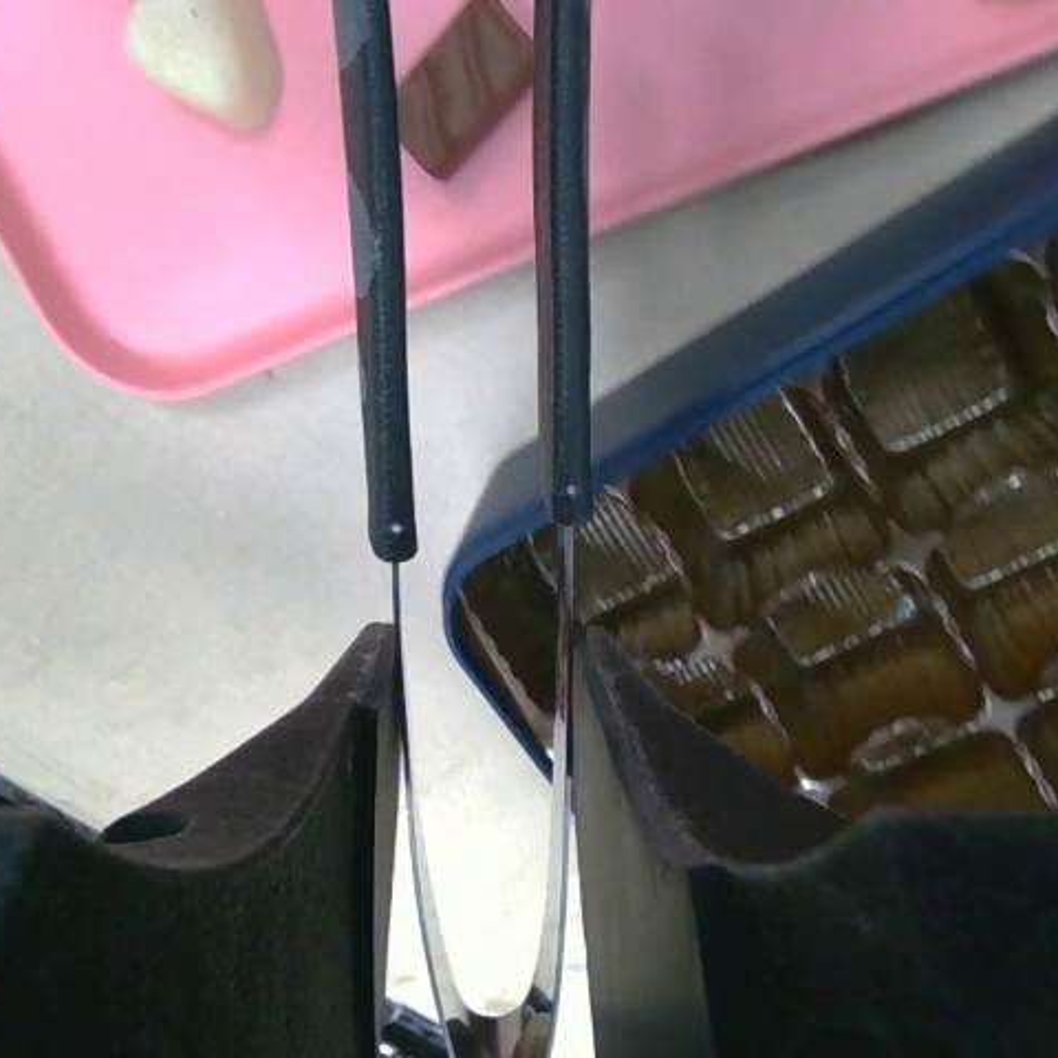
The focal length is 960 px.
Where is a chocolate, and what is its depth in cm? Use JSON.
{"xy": [470, 78], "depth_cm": 20.4}
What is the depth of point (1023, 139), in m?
0.201
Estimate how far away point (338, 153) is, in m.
0.225
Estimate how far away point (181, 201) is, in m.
0.236
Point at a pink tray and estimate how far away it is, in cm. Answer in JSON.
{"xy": [166, 221], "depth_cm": 23.9}
